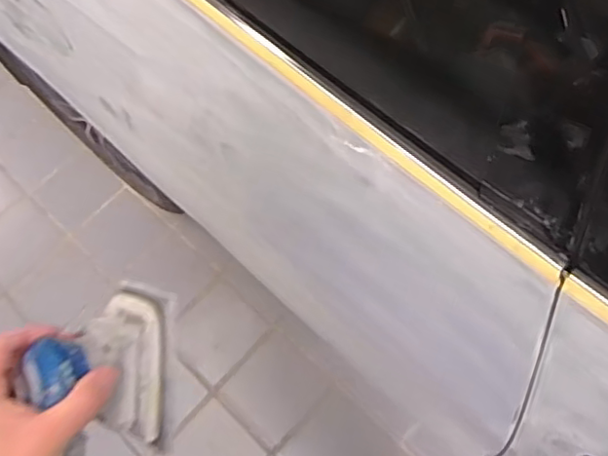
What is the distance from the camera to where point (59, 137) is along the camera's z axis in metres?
1.911

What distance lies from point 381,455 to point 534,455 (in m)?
0.846

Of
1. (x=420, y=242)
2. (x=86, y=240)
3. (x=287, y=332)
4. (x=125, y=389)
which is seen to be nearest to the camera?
(x=125, y=389)

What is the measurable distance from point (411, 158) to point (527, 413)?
0.925ft

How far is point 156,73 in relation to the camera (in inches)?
30.16

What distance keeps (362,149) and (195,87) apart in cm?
23.9

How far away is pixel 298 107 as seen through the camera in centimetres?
64.7

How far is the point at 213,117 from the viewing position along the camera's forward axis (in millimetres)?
732

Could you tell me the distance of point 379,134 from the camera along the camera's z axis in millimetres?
587

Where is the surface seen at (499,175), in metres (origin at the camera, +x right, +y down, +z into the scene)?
(0.173, -0.046, 0.513)

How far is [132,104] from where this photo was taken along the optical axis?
85.4 centimetres

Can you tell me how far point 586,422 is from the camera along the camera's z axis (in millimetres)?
562

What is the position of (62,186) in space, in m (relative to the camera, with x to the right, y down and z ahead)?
(-0.684, -0.133, 1.872)

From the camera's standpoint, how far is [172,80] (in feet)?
2.439

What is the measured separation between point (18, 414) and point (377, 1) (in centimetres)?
96.4

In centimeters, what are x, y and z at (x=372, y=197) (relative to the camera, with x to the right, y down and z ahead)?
(7.4, -3.4, 62.7)

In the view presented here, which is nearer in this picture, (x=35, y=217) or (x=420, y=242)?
(x=420, y=242)

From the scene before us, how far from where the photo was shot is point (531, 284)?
0.542 m

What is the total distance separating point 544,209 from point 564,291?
8.2 cm

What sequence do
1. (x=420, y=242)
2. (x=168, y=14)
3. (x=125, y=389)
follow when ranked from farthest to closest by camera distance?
(x=168, y=14), (x=420, y=242), (x=125, y=389)

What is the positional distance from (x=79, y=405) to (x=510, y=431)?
43.0 centimetres

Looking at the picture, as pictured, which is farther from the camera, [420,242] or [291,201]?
[291,201]

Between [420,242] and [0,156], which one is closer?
[420,242]
